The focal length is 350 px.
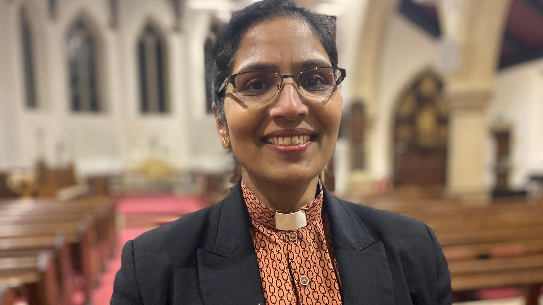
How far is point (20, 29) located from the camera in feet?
36.0

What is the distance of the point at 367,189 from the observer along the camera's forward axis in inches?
313

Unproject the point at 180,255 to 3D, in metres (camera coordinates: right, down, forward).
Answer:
(-0.24, 0.27, 0.91)

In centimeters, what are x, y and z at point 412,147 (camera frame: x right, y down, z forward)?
(487, -18, 1196)

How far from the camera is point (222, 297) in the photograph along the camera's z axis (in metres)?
0.86

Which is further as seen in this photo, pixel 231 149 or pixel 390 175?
pixel 390 175

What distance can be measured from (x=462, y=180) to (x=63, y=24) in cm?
1363

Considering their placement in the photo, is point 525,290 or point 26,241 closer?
point 525,290

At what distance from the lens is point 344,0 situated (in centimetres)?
810

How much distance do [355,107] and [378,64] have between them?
183 cm

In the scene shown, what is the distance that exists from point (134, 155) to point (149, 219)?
43.0 feet

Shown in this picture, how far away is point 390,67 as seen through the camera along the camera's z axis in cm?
1146

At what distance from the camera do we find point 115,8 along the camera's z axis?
1349 centimetres

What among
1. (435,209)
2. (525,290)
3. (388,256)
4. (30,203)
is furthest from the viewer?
(30,203)

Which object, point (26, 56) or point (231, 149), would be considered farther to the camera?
point (26, 56)

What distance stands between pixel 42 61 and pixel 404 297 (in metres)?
14.3

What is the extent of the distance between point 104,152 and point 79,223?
11.0 meters

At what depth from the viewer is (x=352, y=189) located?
7699 millimetres

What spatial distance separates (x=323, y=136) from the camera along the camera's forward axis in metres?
0.88

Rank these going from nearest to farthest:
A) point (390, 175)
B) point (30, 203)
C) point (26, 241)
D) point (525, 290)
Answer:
1. point (525, 290)
2. point (26, 241)
3. point (30, 203)
4. point (390, 175)

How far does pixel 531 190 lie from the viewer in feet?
30.6

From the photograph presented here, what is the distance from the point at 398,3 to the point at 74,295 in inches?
417

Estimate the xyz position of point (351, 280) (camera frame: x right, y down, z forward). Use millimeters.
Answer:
(207, 330, 896)
